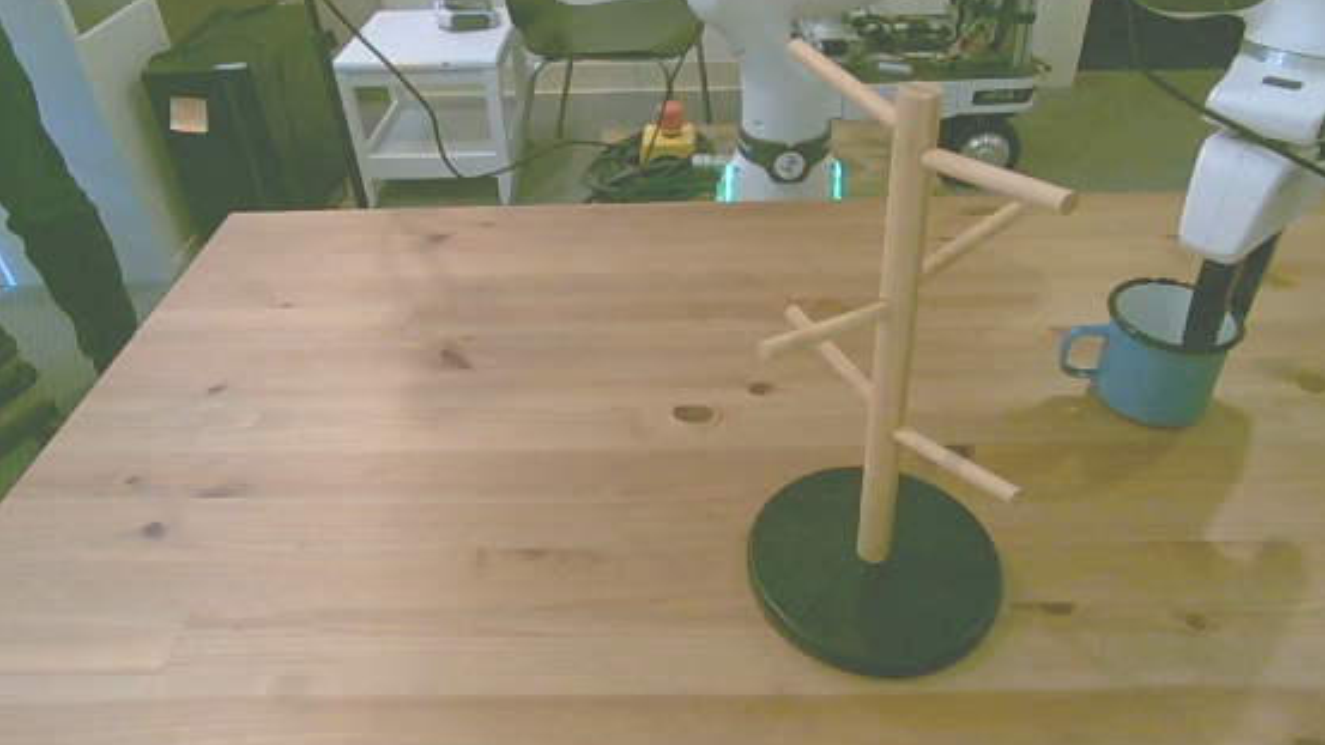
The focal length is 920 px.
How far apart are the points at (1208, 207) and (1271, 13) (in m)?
0.129
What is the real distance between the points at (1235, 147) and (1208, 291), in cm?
11.6
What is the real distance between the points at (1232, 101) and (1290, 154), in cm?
4.5
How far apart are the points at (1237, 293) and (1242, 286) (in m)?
0.007
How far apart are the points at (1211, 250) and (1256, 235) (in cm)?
3.7
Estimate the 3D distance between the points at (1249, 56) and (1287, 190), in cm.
9.2
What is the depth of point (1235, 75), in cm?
59.3
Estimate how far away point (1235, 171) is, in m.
0.566
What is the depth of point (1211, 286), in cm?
63.5
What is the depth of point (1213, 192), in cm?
57.5
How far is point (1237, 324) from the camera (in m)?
0.705
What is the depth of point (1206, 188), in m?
0.578
